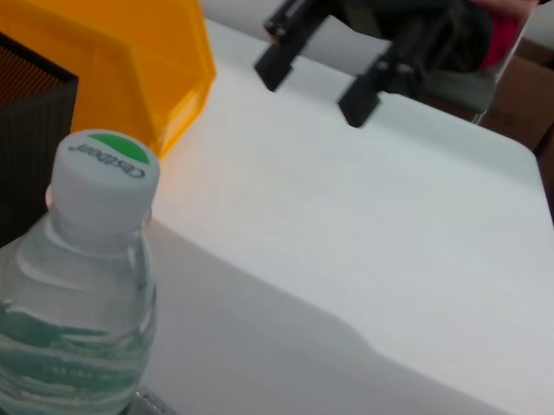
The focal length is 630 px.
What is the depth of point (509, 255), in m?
0.560
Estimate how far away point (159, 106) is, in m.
0.543
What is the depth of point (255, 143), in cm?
59.5
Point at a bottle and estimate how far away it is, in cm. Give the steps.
Location: (78, 310)
Edges: (6, 270), (153, 280)
Apparent size = √((153 − 6)² + (280 − 270)²) = 147 px
True size ≈ 4.8 cm
Depth = focal length × true size ÷ apparent size = 630 × 4.8 ÷ 147 = 20.6 cm
